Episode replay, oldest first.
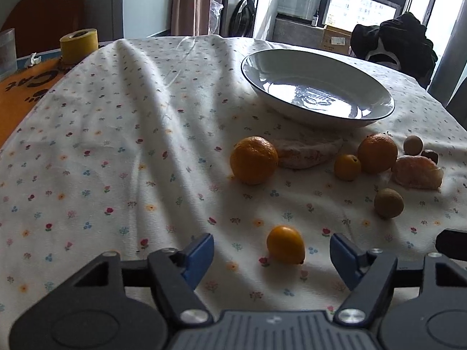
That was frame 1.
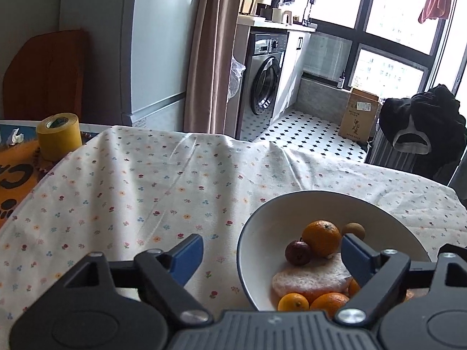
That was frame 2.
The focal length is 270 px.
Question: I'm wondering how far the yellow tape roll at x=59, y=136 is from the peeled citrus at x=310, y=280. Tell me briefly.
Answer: I get 39.3 cm.

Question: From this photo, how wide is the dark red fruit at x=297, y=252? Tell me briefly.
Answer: roughly 2.6 cm

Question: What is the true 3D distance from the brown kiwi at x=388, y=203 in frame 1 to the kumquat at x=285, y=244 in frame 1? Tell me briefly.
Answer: Roughly 10.2 cm.

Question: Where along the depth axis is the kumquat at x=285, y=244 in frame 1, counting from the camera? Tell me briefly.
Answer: About 16.7 cm from the camera.

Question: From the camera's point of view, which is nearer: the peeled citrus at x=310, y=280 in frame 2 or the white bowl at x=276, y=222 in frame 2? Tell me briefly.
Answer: That would be the peeled citrus.

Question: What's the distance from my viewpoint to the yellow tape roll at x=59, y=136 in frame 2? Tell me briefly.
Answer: Roughly 30.6 cm from the viewpoint.

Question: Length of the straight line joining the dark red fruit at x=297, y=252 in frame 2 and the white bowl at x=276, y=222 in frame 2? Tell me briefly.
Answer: That's roughly 4.1 cm.

